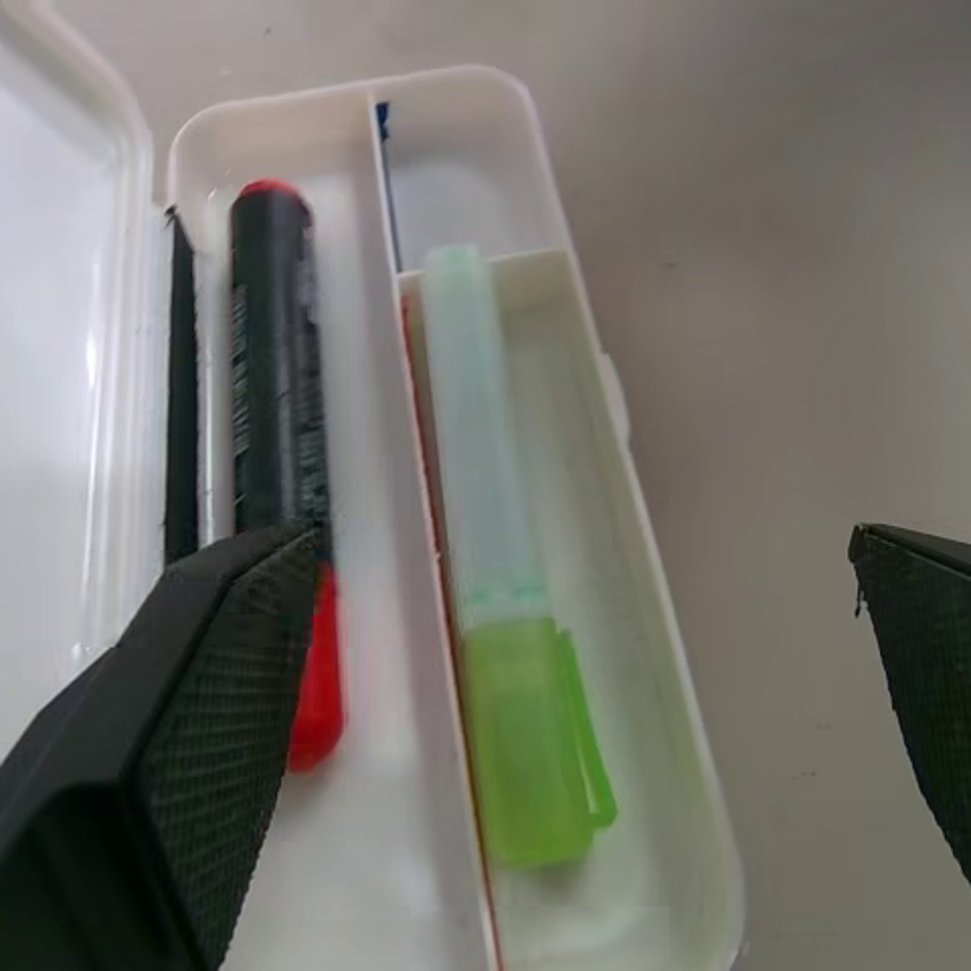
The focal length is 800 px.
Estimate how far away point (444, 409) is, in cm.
16.3
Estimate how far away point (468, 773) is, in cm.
13.7
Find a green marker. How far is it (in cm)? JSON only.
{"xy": [547, 800], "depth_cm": 13.0}
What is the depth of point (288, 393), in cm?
15.4
